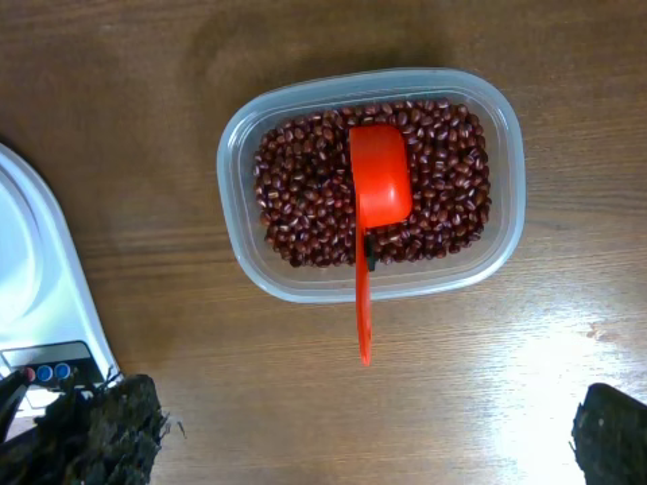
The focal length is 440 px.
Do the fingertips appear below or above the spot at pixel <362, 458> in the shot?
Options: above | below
above
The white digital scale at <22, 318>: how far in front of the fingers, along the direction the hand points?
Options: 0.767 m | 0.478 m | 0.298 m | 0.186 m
0.186 m
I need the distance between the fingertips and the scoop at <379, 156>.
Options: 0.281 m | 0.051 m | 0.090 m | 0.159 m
0.159 m
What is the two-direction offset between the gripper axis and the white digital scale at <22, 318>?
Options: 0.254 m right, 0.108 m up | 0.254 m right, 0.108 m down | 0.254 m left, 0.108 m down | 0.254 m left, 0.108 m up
0.254 m left, 0.108 m down
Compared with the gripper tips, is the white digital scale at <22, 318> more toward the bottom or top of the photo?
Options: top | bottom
top
